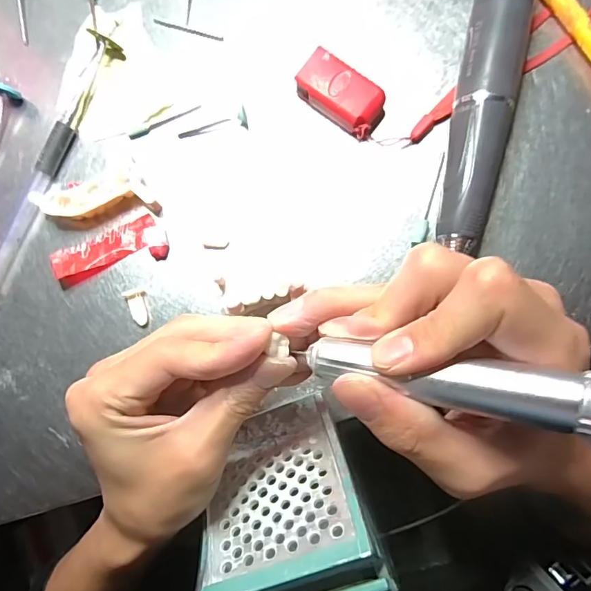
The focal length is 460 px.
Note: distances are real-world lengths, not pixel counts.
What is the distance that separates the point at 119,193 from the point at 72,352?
9.3 cm

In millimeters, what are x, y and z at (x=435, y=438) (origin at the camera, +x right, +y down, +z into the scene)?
(47, 49, 153)

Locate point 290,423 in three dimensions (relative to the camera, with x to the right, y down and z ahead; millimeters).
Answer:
(-3, 66, 229)

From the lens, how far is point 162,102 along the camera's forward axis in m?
0.265

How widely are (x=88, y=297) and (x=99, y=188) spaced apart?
60mm

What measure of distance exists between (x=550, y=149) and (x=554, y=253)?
0.051 m

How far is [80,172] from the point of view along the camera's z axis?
0.873 ft

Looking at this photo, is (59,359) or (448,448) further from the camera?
(59,359)

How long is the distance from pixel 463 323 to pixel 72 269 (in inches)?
8.07

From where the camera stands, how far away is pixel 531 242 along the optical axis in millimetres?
239

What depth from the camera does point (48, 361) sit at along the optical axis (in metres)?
0.252

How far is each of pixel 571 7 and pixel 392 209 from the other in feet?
0.410

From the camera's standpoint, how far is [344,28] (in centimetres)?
26.3

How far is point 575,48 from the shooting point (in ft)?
0.811

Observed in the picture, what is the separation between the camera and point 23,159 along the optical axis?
10.56 inches

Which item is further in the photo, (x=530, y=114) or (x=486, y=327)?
(x=530, y=114)

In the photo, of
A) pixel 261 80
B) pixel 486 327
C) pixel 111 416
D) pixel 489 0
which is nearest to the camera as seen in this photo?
pixel 486 327

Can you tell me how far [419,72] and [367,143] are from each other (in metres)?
0.044

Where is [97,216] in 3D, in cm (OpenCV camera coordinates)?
(-11.5, -4.5, 26.1)

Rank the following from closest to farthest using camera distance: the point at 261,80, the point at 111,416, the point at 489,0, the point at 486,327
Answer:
the point at 486,327 < the point at 111,416 < the point at 489,0 < the point at 261,80

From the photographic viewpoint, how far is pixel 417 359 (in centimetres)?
14.5

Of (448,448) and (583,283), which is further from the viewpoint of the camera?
(583,283)

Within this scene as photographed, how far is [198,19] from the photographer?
27.0cm
